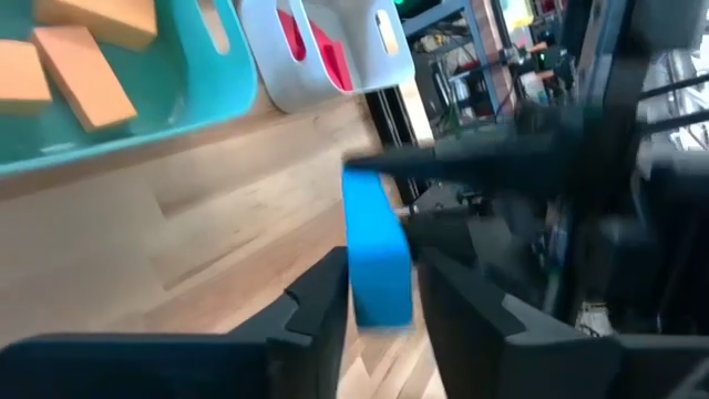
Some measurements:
**The blue bar block near column 371, row 244 closer than 140 millimeters to the lens? Write 1 for yes and 0 for no.**
1

**Which is closer: the spot at pixel column 504, row 361, the spot at pixel column 291, row 174?**
the spot at pixel column 504, row 361

**What distance separates the spot at pixel column 486, row 351 from the camera?**
65 millimeters

**What's the depth to the spot at pixel column 623, row 61?**
142 millimeters

